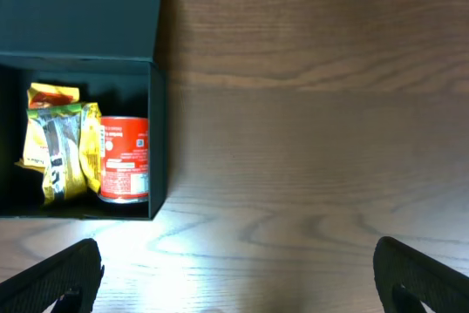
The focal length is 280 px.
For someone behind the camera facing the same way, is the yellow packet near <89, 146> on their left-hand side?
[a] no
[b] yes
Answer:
[b]
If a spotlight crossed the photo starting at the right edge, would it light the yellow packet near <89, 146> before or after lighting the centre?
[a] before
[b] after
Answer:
[b]
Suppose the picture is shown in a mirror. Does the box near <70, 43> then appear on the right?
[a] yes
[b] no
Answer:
[a]
